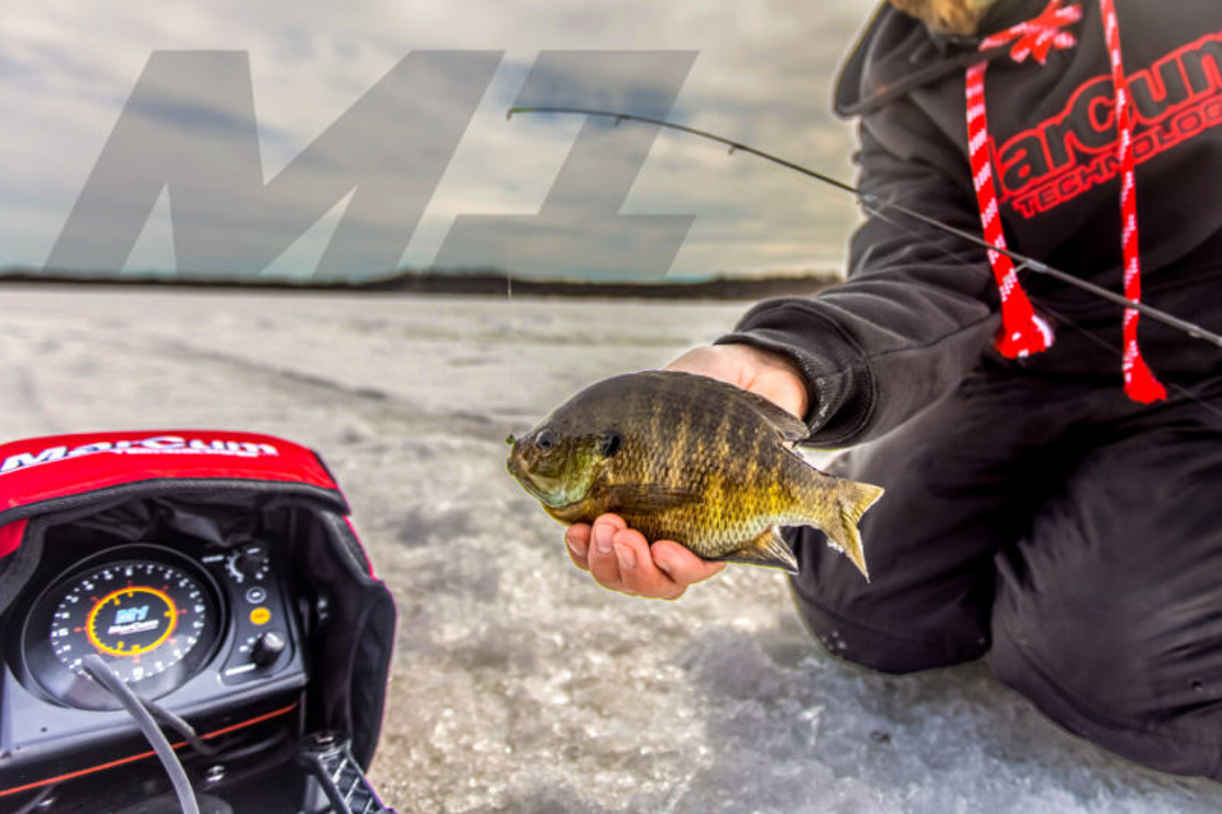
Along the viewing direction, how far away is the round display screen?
Around 17.8 in
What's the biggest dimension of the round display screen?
Around 3.6 in
